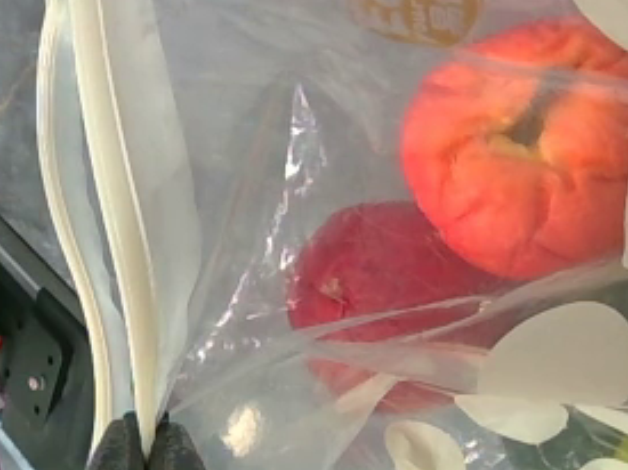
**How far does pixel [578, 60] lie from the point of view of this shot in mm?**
240 millimeters

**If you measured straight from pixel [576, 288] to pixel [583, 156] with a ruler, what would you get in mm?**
32 millimeters

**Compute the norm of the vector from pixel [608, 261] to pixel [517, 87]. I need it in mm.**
49 millimeters

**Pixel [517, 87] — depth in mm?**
241 millimeters

